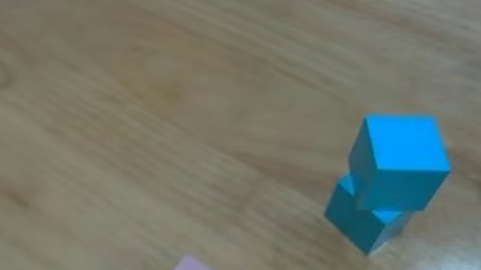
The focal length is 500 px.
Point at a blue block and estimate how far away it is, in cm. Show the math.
Pixel: (399, 160)
Edge pixels: (349, 162), (449, 162)
Apparent size = 449 - 349 = 100 px
Physical size: about 4.3 cm
Distance = focal length * physical size / apparent size = 500 * 4.3 / 100 = 21.5 cm
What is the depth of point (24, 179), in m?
0.272
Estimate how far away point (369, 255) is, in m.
0.245
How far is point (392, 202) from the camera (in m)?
0.217
